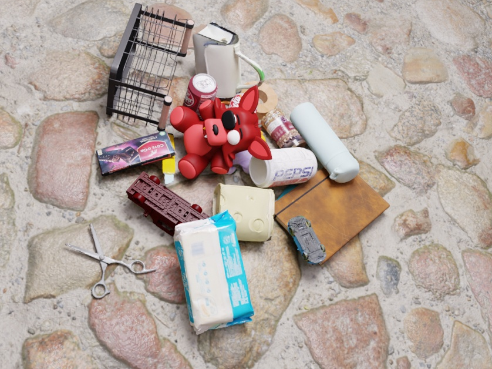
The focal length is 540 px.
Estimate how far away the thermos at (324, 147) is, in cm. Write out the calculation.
Opposite edges: (294, 107), (352, 180)
Real size parallel to the image plane ≈ 21.1 cm
Apparent size = sqrt((352 - 294)^2 + (180 - 107)^2) = 93 px
Distance from the camera = focal length * real size / apparent size = 540 * 21.1 / 93 = 122.5 cm
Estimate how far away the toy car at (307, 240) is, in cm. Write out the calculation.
Opposite edges: (293, 217), (319, 263)
Real size parallel to the image plane ≈ 10.8 cm
Apparent size = sqrt((319 - 293)^2 + (263 - 217)^2) = 53 px
Distance from the camera = focal length * real size / apparent size = 540 * 10.8 / 53 = 110.0 cm
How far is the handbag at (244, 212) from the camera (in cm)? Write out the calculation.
Opposite edges: (212, 212), (274, 212)
Real size parallel to the image plane ≈ 12.5 cm
Apparent size = 274 - 212 = 62 px
Distance from the camera = focal length * real size / apparent size = 540 * 12.5 / 62 = 108.9 cm
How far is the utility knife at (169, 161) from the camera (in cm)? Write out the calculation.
Opposite edges: (167, 134), (170, 184)
Real size parallel to the image plane ≈ 10.2 cm
Apparent size = sqrt((170 - 167)^2 + (184 - 134)^2) = 50 px
Distance from the camera = focal length * real size / apparent size = 540 * 10.2 / 50 = 110.2 cm
